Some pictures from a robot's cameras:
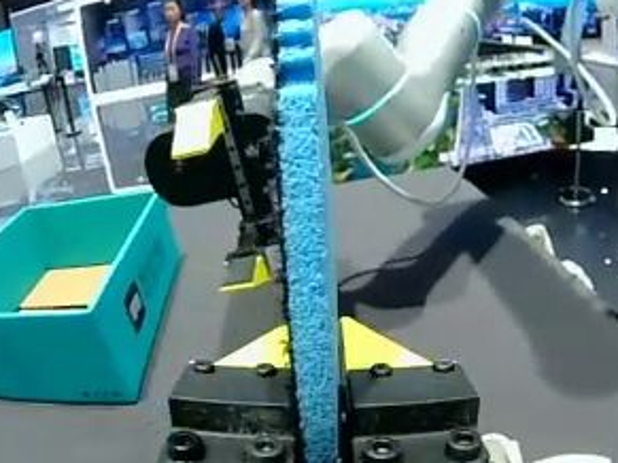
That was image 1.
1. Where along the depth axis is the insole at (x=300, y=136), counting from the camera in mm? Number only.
73
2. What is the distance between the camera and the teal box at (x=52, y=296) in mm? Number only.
705
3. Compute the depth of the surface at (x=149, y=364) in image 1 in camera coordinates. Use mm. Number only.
555
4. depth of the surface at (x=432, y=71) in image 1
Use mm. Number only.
475
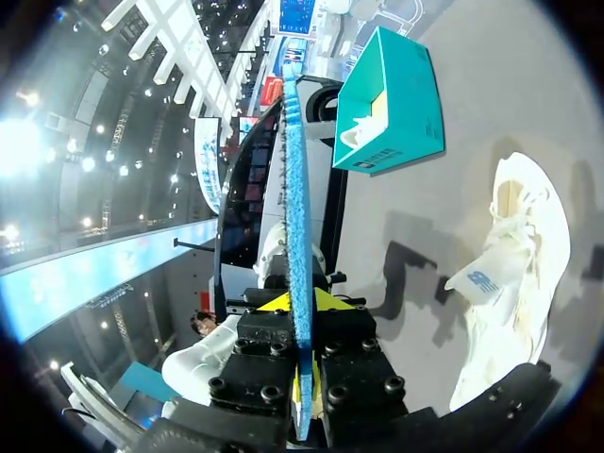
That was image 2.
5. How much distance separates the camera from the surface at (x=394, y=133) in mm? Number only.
301
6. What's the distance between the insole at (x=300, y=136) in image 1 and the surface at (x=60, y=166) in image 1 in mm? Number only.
5532
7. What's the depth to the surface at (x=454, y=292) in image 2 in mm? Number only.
248
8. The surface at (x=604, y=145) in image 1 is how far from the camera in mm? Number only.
2886
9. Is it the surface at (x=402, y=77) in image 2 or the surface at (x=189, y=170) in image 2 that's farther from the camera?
surface at (x=189, y=170) in image 2
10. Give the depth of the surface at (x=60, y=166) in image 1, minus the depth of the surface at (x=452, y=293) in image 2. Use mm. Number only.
4456
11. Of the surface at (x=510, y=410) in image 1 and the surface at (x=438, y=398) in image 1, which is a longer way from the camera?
surface at (x=510, y=410) in image 1
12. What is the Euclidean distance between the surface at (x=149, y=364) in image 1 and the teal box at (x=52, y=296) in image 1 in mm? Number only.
293
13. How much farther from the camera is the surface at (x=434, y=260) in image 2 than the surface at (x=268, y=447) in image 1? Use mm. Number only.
245
